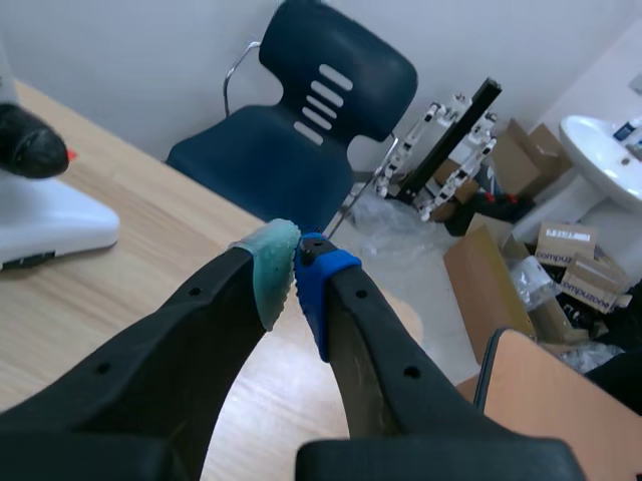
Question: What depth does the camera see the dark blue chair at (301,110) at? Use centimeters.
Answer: 125.6

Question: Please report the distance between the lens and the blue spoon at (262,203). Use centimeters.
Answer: blue spoon not found

